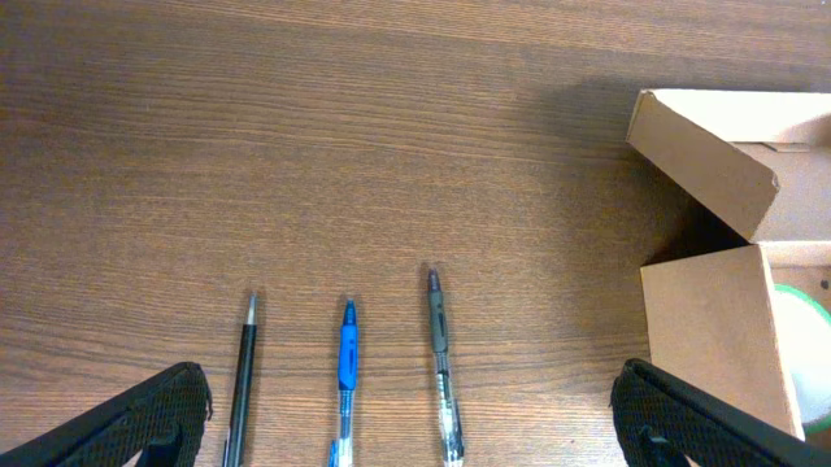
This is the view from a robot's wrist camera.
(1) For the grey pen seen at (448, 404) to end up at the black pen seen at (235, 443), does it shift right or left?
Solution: left
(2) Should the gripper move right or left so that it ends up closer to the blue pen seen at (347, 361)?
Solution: left
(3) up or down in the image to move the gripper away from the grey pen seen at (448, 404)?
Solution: up
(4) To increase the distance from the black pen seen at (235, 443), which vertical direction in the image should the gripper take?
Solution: up
